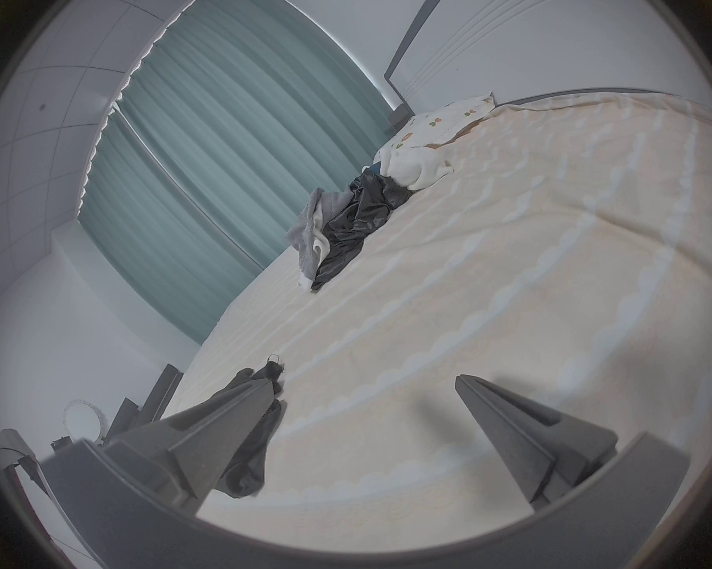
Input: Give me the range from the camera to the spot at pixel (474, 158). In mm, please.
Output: 333
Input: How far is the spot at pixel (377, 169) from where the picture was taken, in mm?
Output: 432
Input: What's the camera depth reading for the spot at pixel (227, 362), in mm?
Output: 508
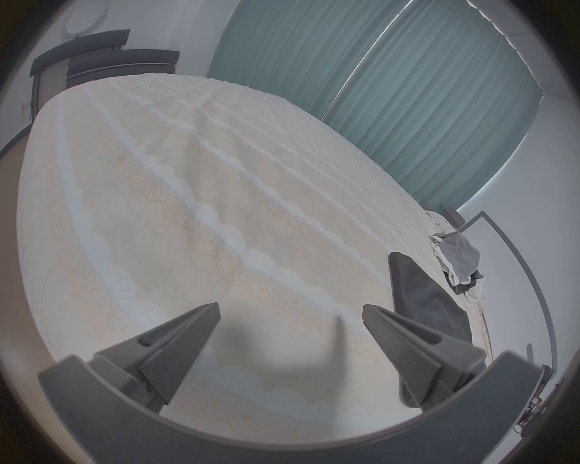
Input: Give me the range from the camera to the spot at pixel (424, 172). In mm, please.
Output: 1186
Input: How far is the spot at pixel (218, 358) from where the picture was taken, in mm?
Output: 64
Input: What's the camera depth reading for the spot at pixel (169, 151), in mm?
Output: 129
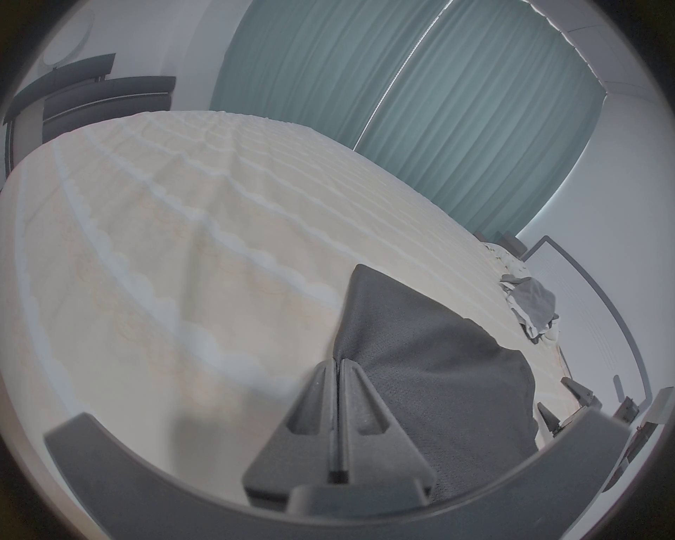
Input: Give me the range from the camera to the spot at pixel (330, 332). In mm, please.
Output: 124
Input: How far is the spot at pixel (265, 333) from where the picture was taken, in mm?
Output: 102
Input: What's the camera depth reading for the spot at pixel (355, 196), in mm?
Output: 353
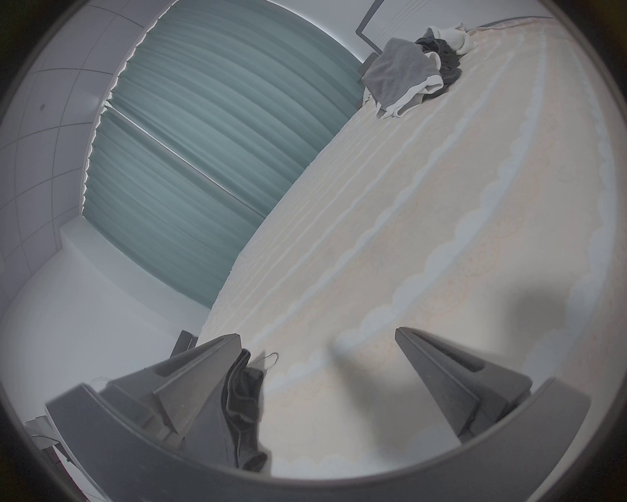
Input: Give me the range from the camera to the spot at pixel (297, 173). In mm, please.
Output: 1454
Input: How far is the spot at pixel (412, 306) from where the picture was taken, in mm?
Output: 86
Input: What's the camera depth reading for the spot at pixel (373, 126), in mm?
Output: 372
